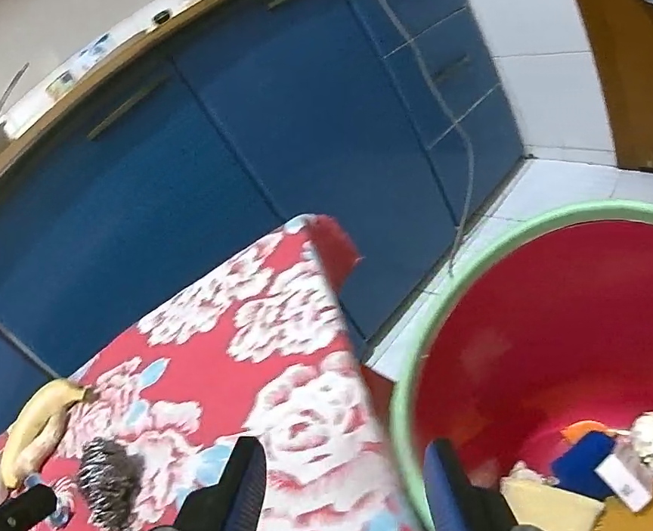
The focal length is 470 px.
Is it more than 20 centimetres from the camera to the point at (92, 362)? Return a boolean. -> True
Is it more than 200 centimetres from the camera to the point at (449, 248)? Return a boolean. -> False
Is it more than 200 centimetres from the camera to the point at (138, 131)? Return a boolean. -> False
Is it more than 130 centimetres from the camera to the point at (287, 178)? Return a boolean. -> False
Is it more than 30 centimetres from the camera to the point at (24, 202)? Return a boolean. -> True
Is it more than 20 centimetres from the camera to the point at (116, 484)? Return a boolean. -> True
